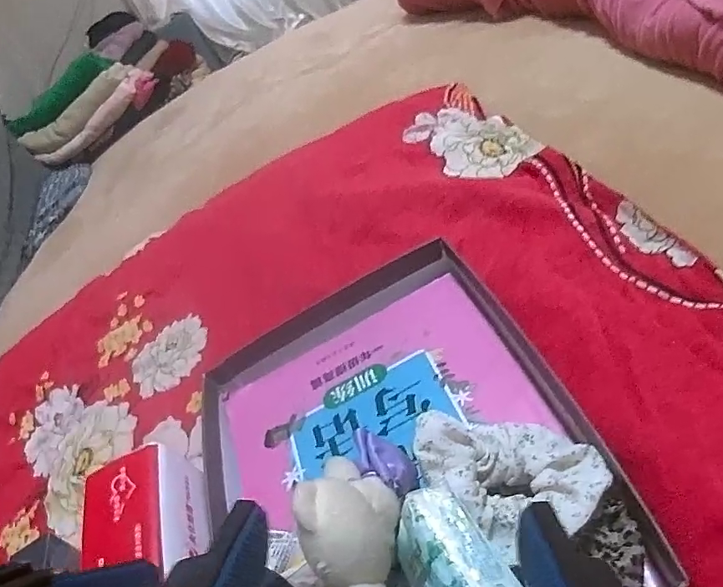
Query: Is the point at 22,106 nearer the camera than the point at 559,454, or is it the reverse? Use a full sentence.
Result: Of the point at 22,106 and the point at 559,454, the lower depth value goes to the point at 559,454.
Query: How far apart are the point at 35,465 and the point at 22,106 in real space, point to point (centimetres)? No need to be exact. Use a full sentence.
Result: The point at 22,106 lies at a distance from the point at 35,465 of about 233 cm.
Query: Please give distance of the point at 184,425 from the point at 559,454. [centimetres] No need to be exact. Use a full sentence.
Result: The vector from the point at 184,425 to the point at 559,454 has a length of 32 cm.
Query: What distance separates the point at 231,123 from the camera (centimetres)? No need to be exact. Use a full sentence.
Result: The point at 231,123 is at a depth of 106 cm.
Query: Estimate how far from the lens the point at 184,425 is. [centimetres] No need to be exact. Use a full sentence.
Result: From where the picture was taken, the point at 184,425 is about 42 cm away.
